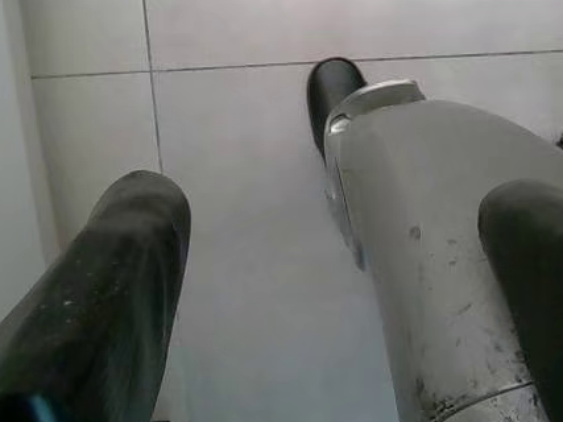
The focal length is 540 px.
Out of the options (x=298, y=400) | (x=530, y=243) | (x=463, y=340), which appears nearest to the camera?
(x=530, y=243)

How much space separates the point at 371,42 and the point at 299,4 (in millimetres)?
90

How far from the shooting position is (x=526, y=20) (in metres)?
0.577

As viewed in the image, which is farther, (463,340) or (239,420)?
(239,420)

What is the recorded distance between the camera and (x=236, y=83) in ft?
2.014

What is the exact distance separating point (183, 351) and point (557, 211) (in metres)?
0.668

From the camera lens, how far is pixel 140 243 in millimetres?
78

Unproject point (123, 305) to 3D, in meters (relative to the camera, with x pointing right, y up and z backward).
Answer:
(-0.019, -0.011, -0.068)

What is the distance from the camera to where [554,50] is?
0.586 metres

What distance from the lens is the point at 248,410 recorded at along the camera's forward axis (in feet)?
2.391

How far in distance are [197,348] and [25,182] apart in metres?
0.291

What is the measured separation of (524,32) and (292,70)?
0.869 ft

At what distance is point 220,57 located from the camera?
0.605 metres

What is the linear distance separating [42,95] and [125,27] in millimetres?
127

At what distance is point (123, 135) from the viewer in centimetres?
63.6

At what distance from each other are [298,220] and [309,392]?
0.234 meters

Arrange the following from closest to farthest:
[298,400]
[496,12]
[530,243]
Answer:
[530,243], [496,12], [298,400]

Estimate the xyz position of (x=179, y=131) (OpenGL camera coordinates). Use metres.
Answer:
(-0.119, 0.094, -0.632)

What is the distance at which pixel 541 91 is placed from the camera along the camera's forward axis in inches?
23.52

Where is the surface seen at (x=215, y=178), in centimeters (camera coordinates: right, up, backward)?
(-7.8, 3.9, -64.6)

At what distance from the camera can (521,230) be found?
3.38 inches

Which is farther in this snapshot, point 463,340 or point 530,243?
point 463,340

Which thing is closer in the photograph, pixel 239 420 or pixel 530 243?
pixel 530 243
